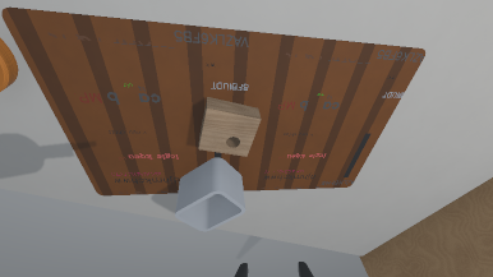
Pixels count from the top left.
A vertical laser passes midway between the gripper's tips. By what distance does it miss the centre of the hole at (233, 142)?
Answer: 116 millimetres
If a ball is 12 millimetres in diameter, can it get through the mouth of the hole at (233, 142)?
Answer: yes
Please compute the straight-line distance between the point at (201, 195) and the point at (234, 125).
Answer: 126 millimetres
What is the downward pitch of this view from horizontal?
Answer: 52 degrees
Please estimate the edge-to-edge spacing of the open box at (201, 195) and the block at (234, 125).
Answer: 38 millimetres
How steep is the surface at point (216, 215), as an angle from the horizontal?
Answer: 90 degrees
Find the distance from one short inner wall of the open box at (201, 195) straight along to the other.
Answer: 88 millimetres
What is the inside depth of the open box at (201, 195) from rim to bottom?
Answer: 71 millimetres
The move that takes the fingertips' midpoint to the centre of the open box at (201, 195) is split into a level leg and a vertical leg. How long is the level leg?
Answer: 237 millimetres
